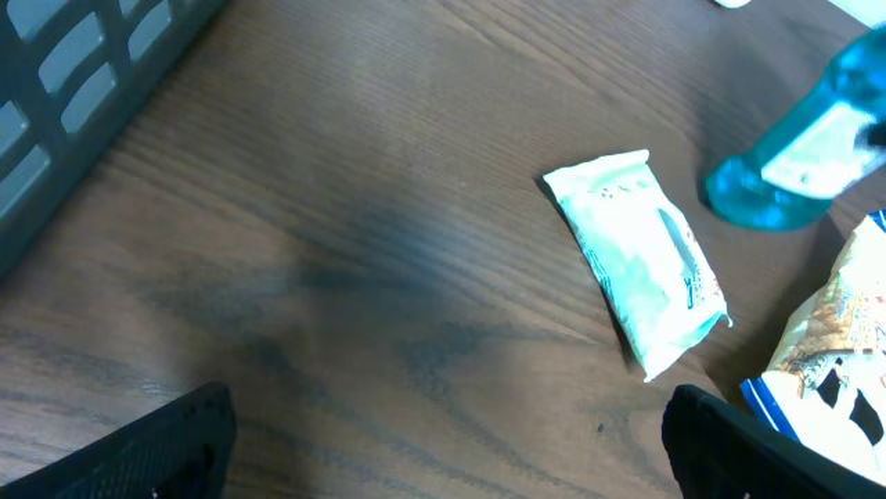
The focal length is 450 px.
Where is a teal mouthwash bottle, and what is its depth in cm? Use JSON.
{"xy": [773, 187], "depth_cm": 29.7}
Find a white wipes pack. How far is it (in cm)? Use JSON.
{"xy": [638, 243], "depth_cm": 23.8}
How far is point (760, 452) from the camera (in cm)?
6.8
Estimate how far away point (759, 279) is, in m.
0.32
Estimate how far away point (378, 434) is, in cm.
18.8
